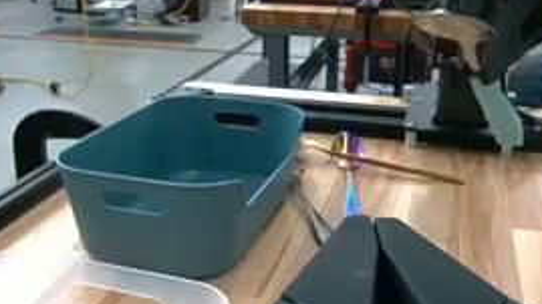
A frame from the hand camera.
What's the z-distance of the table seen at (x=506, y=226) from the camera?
551 millimeters
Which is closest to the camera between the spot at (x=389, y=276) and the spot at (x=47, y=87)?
the spot at (x=389, y=276)
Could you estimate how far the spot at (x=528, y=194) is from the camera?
614 millimeters
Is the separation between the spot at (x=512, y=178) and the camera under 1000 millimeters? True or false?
true
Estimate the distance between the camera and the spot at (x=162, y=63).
4436 millimeters
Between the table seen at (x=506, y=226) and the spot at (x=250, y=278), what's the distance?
231 millimeters
